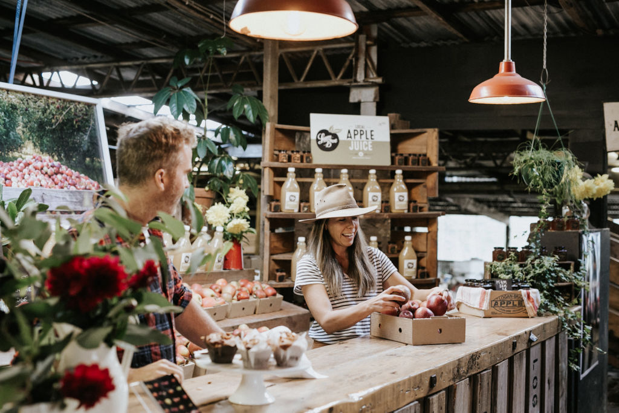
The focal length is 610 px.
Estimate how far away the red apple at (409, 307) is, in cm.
261.5
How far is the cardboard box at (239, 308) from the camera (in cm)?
409.8
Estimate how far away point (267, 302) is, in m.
4.312
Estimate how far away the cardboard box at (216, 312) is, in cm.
388.8
